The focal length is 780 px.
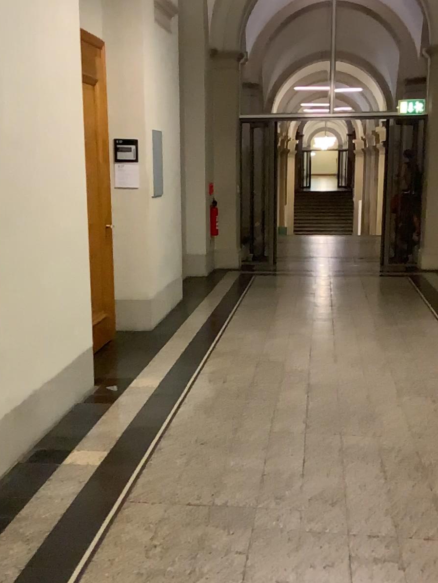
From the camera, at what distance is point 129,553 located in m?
3.08

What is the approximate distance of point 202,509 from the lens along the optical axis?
11.4 feet

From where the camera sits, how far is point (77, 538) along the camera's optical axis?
321cm

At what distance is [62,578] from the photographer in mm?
2888

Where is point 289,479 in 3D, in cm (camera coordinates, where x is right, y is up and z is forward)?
(34, -92, 377)

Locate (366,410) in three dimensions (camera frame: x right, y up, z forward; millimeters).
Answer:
(907, -733, 4762)

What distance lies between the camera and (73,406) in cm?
484

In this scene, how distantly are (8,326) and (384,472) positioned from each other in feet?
6.63

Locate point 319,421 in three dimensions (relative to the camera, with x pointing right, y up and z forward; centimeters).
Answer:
(59, -77, 459)

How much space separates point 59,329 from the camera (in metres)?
4.73

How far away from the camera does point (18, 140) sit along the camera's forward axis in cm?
404

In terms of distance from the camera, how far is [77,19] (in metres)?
5.05

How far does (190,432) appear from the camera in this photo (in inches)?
174
